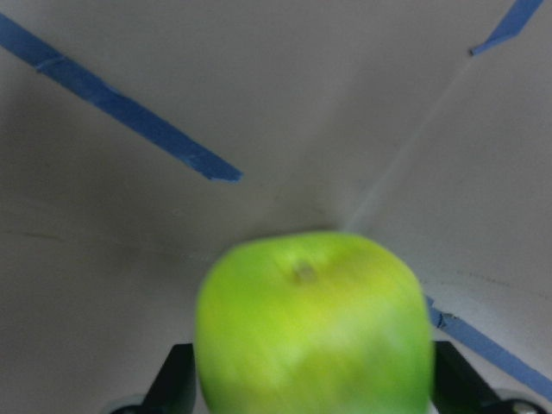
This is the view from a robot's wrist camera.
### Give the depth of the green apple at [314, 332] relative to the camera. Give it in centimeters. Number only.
14.3

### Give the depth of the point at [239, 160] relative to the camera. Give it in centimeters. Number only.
16.4

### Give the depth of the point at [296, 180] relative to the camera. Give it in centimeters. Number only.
16.9

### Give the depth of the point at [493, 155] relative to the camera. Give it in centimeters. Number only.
17.8

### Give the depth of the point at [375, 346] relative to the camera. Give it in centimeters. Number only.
14.5

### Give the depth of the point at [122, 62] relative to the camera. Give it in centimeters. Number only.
15.0

